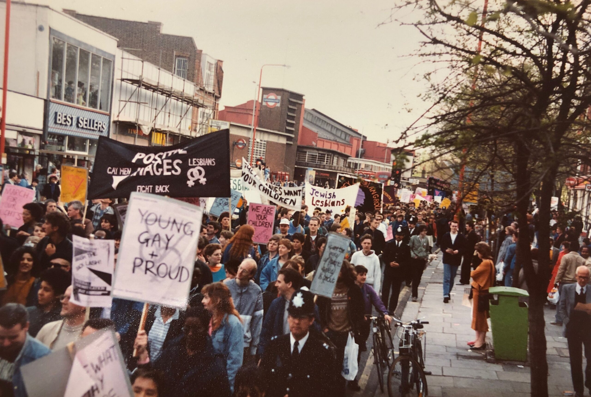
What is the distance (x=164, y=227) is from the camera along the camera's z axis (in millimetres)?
4520

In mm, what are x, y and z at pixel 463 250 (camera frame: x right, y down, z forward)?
(3942, 1222, 14289)

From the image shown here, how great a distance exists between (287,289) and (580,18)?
3683 mm

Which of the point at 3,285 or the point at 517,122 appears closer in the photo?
the point at 3,285

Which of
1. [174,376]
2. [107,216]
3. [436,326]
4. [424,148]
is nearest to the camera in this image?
[174,376]

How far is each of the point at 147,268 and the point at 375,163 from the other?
263 inches

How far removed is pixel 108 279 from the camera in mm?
5012

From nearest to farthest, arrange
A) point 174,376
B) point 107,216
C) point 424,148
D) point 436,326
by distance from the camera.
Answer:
point 174,376 → point 424,148 → point 107,216 → point 436,326

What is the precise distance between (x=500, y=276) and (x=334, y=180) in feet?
26.4

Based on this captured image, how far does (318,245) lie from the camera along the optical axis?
9469mm

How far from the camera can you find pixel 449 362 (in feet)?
29.6

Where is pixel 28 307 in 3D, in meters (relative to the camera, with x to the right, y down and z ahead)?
(-1.99, 0.82, 4.54)

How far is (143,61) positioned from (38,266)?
16.9 meters

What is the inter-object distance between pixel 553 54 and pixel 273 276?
14.3 feet

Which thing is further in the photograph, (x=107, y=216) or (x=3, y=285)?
(x=107, y=216)

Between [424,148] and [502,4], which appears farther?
[424,148]

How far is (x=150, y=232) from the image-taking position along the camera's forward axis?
4.48 metres

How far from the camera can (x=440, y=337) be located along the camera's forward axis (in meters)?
10.7

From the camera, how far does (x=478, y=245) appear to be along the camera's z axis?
32.9 feet

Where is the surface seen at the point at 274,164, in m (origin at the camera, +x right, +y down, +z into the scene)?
(-0.77, -1.23, 21.95)

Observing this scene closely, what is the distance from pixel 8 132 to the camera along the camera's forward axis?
1711 centimetres

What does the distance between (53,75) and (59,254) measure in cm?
1418

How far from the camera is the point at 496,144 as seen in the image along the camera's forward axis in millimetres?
6125
